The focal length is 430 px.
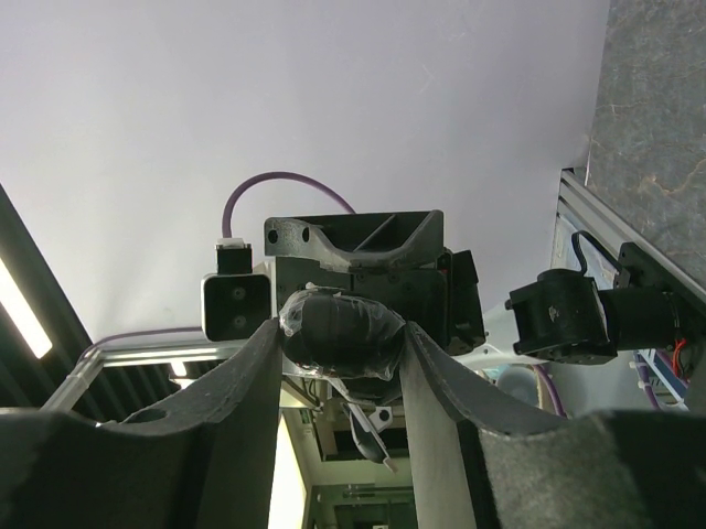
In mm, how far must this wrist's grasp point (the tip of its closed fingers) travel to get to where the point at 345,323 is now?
22

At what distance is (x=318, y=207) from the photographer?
0.72 m

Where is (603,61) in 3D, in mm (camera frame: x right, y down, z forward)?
(307, -248, 518)

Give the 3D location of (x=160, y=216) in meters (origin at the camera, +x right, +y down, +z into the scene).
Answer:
(-0.330, -0.085, 0.744)

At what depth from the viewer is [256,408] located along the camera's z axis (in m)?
0.10

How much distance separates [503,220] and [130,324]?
0.75m

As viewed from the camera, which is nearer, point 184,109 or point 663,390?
point 663,390

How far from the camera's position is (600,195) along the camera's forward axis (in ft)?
1.83

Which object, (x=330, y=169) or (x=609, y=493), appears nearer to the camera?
(x=609, y=493)

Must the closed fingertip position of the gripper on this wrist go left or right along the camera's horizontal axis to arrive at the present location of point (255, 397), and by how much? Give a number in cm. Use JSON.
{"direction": "left", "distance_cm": 2.0}

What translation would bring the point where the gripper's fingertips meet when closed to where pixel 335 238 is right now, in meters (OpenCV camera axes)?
(-0.006, -0.035, 0.076)

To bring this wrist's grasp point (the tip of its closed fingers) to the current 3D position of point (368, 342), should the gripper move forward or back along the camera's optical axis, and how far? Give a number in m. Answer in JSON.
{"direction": "back", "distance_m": 0.020}

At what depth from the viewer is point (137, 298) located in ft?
2.74

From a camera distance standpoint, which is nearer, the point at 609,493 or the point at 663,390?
the point at 609,493

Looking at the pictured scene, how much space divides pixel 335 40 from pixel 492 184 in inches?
12.71

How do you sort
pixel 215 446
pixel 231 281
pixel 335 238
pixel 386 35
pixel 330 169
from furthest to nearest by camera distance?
pixel 330 169, pixel 386 35, pixel 231 281, pixel 335 238, pixel 215 446

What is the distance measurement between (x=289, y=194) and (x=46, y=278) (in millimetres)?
1839

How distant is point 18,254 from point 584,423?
2294 mm

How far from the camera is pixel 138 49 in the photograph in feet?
2.00

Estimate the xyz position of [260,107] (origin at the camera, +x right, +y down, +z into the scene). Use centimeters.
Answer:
(-13.5, -23.7, 64.5)

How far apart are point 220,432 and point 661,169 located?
1.643 ft

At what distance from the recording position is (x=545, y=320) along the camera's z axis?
405 millimetres

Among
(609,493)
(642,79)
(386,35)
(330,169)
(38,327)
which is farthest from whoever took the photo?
(38,327)

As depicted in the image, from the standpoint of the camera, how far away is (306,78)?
2.040ft

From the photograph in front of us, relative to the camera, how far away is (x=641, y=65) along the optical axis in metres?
0.44

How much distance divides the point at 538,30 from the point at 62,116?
28.05 inches

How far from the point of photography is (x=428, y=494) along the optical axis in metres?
0.10
